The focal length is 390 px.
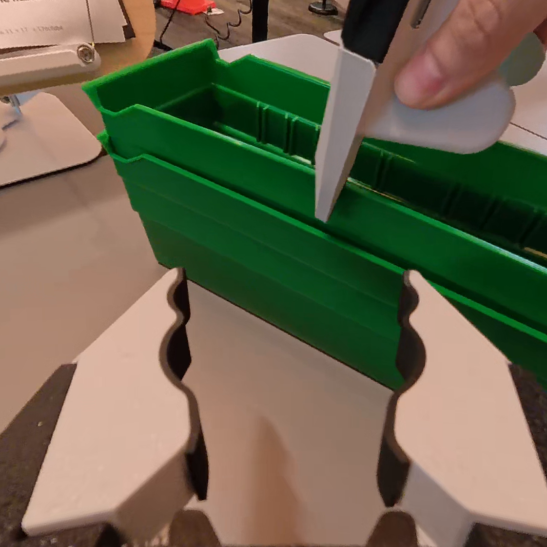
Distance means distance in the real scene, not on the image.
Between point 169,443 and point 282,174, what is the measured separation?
141 mm

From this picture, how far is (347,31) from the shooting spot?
13.0 cm

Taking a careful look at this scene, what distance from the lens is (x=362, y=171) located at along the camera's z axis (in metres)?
0.256

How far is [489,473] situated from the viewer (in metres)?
0.062

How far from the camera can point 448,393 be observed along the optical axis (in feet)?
0.259

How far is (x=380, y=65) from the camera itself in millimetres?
132

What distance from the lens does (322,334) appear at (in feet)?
0.797

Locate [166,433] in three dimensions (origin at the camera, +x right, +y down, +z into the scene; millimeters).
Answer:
(-20, 30, 72)

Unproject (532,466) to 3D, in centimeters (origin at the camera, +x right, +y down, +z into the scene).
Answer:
(4.5, 3.4, 6.3)

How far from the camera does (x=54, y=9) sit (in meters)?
0.304

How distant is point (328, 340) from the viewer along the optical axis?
9.63 inches

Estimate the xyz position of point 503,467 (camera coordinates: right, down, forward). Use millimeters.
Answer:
(40, 34, 63)

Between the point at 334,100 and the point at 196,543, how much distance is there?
0.138 m

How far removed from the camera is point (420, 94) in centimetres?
13.4
